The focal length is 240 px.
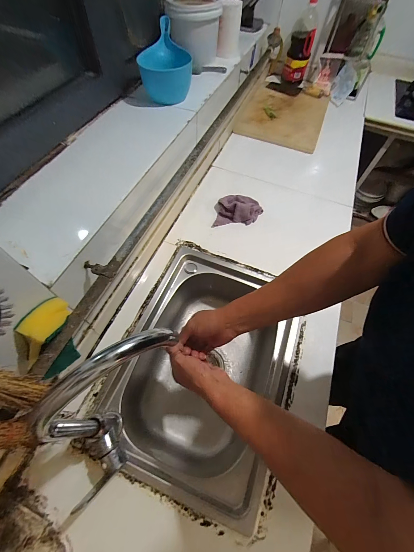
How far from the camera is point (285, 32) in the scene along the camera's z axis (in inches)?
46.88

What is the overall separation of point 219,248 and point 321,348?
386 millimetres

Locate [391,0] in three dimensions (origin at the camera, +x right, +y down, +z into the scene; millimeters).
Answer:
(732, -1092, 961)

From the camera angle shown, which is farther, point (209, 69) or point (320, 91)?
point (320, 91)

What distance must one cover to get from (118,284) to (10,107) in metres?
0.40

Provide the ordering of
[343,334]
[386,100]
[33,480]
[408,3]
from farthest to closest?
[386,100]
[408,3]
[343,334]
[33,480]

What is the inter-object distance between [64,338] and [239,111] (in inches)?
43.12

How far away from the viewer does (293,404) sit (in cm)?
52.4

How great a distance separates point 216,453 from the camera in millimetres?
578

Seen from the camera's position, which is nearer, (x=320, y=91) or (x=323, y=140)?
(x=320, y=91)

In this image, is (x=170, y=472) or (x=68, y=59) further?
(x=68, y=59)

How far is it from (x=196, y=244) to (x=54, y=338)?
458 millimetres

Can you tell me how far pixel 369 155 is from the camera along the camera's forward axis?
4.208 ft

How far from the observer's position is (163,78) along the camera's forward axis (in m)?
0.61

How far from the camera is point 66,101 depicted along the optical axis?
61.7 centimetres

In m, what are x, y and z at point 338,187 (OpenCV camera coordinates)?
(0.866, -0.580, 1.593)

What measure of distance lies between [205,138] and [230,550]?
92.4 cm

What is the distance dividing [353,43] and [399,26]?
0.17m

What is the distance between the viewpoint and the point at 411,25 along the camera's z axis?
1.07 meters

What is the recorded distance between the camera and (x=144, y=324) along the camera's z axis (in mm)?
607

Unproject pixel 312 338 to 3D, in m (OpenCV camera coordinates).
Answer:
(0.260, 0.154, 0.596)

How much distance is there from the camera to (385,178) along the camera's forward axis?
1488 millimetres

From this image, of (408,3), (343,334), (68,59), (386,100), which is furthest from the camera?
(386,100)
